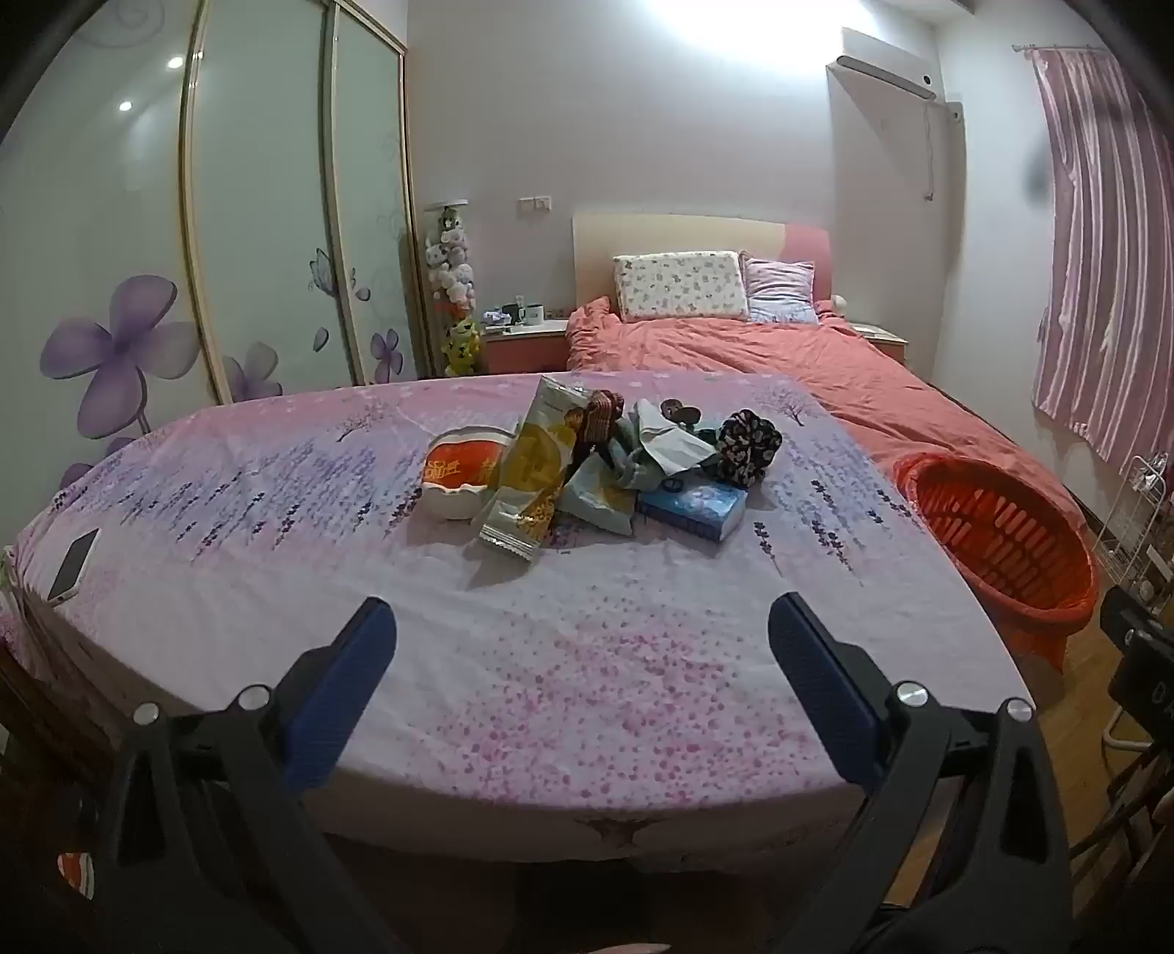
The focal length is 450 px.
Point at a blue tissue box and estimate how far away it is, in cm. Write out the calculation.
Pixel: (693, 505)
Endpoints: (658, 488), (739, 520)
Size in pixels = sqrt((739 - 658)**2 + (520 - 488)**2) = 87 px
Actual size ~ 6.9 cm
Distance = focal length * actual size / size in pixels = 450 * 6.9 / 87 = 35.7 cm
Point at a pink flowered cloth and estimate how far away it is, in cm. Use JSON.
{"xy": [587, 698], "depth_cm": 22.1}
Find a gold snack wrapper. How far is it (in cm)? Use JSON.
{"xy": [531, 476], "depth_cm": 34.1}
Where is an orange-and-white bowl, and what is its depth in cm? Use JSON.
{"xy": [461, 472], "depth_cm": 37.4}
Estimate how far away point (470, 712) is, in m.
0.213
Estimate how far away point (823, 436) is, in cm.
46.1
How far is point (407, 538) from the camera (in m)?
0.342
